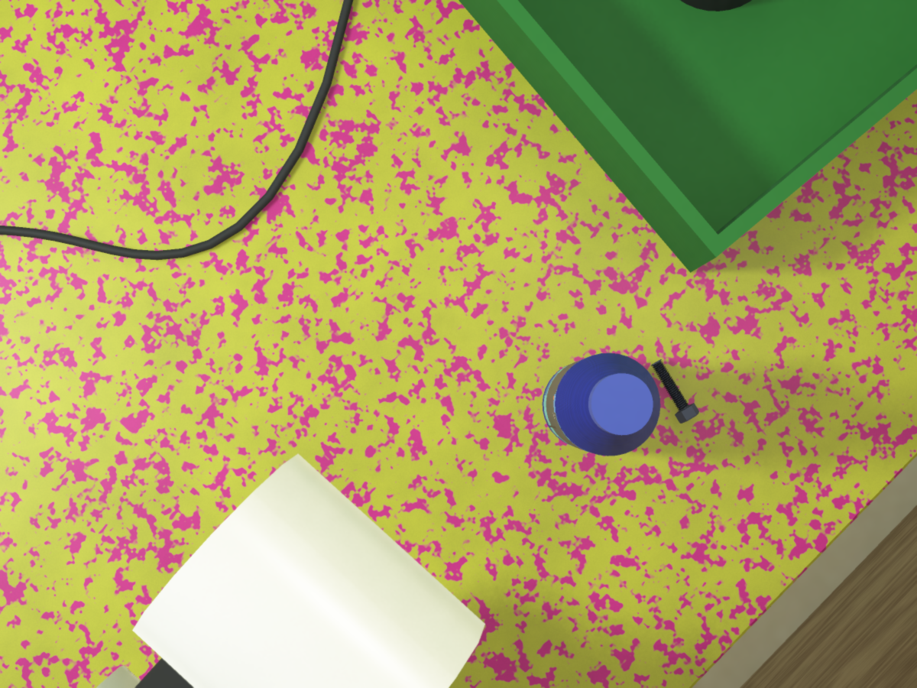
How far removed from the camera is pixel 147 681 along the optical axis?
384 millimetres

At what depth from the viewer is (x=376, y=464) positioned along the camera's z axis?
72.2 centimetres

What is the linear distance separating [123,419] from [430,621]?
46.3 cm

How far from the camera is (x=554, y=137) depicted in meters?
0.733

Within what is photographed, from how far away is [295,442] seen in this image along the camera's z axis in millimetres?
723

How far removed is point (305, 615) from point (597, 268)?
46.5 centimetres

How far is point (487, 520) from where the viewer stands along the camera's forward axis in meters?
0.720

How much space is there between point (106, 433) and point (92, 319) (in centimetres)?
7.2

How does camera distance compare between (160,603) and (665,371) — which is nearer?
(160,603)

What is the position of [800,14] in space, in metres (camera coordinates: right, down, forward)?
(0.219, -0.210, 0.733)

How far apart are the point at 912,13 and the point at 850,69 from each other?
0.176 ft

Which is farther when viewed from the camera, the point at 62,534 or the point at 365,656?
the point at 62,534

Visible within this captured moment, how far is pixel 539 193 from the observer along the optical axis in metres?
0.731

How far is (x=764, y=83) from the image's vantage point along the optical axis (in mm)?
731

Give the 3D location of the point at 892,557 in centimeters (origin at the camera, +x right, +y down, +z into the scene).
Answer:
(57.3, 28.2, 151.2)

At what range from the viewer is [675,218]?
0.668m
